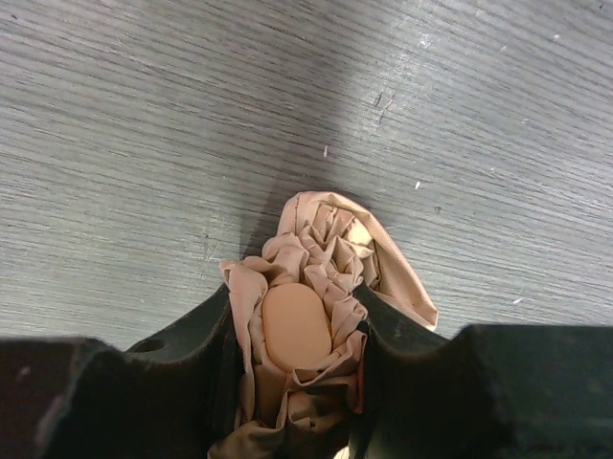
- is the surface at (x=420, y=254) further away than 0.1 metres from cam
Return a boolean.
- true
